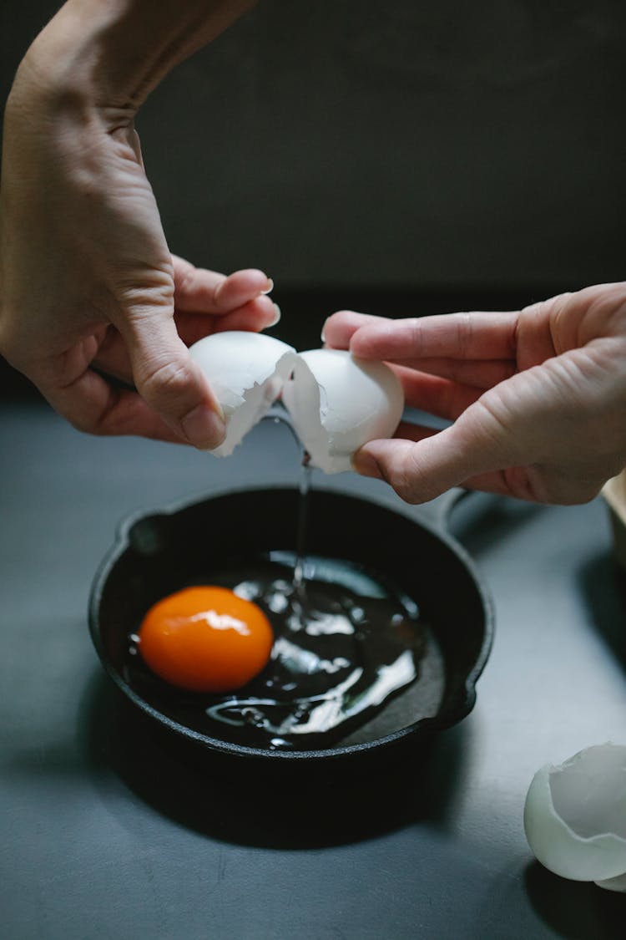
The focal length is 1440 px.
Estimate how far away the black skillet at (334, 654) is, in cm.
52.1
